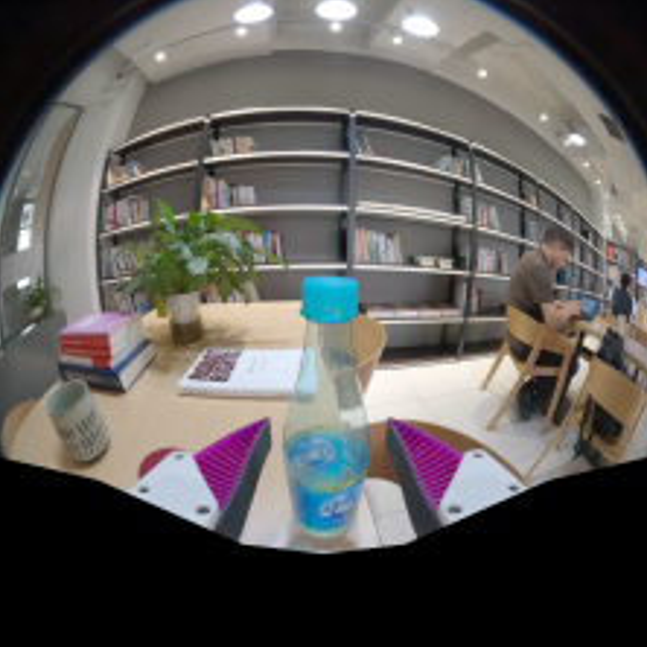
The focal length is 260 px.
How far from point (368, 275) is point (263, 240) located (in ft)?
3.016

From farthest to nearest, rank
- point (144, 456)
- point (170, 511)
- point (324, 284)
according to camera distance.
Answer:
point (144, 456), point (324, 284), point (170, 511)

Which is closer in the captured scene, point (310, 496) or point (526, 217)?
point (310, 496)

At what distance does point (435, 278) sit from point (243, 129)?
2197 millimetres

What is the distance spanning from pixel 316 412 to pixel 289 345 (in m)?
0.494

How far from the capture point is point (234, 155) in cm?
143.0

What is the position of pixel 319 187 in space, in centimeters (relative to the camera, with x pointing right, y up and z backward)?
(-3.6, 108.4, -183.8)

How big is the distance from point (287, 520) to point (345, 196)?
2.056m

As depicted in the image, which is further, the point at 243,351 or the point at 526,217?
the point at 526,217

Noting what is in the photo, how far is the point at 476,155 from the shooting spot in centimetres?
175.4

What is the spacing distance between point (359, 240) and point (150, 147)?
216.3 cm

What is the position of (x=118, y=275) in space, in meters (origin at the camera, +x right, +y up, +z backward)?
(-1.816, 0.423, -1.658)

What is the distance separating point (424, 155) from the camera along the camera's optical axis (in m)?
1.799

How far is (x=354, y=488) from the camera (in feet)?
0.508

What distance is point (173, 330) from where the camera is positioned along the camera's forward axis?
0.597 metres

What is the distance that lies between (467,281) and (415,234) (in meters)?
0.610

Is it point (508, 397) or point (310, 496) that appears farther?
point (508, 397)

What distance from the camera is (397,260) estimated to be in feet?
6.295

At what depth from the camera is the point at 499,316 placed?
6.966ft

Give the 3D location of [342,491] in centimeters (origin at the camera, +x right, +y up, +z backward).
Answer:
(1.3, -11.7, -15.0)

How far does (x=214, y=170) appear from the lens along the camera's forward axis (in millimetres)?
1654

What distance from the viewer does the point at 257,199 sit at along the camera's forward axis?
1807mm

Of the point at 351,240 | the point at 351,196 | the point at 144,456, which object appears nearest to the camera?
the point at 144,456
